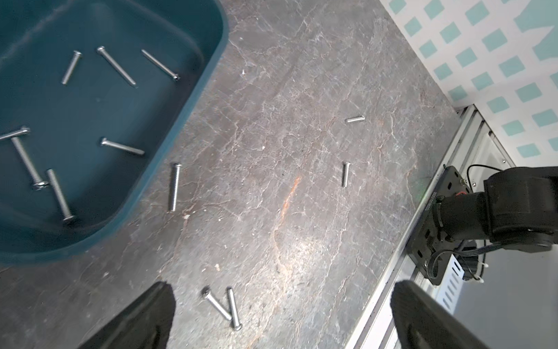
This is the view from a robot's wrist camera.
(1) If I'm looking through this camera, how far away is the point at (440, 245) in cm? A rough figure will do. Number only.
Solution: 35
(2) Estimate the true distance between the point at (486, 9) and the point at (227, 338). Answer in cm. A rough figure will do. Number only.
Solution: 65
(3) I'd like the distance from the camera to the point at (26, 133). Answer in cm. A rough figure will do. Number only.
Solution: 18
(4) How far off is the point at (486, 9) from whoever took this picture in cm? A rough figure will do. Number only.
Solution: 42
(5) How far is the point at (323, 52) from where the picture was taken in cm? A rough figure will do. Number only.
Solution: 36
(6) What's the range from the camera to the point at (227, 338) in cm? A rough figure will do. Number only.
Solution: 22
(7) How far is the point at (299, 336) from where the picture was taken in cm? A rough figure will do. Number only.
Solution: 24
